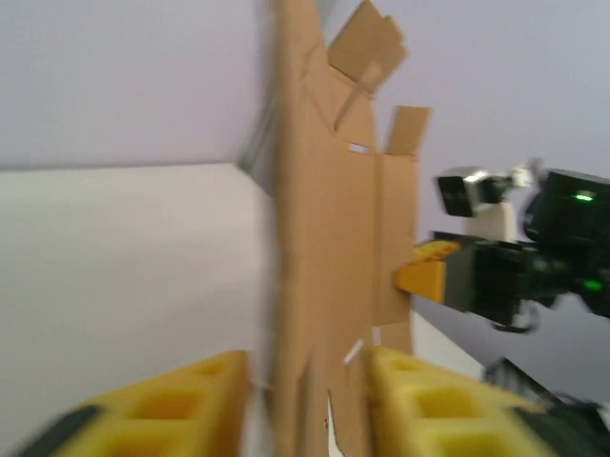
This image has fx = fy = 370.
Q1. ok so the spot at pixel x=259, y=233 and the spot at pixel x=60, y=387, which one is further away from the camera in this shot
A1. the spot at pixel x=259, y=233

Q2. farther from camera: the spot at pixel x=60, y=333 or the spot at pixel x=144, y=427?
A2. the spot at pixel x=60, y=333

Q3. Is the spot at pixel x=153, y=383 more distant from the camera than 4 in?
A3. no

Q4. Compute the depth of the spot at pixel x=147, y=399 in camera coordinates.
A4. 2.8 in

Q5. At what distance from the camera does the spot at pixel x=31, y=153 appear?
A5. 20.8 in

